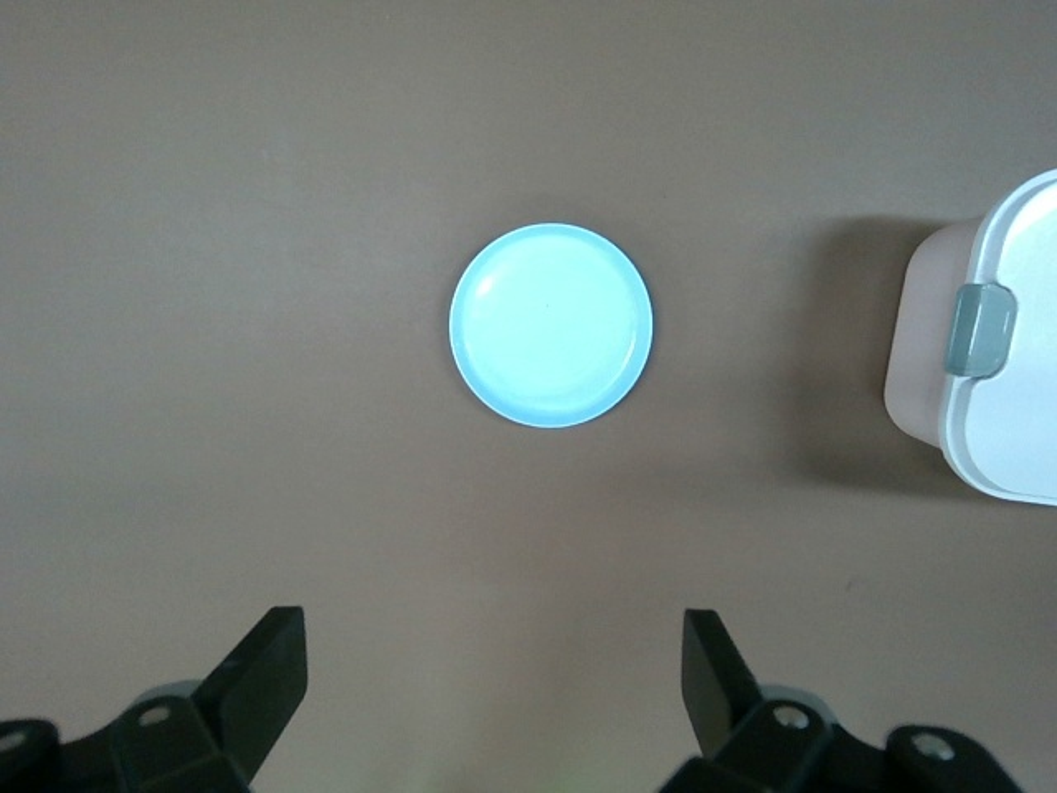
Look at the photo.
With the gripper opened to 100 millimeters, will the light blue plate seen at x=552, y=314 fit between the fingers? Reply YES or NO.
NO
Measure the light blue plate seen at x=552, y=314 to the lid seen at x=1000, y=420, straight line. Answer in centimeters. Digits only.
36.1
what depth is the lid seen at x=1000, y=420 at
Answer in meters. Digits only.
0.457
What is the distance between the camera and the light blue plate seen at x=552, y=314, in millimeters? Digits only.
598
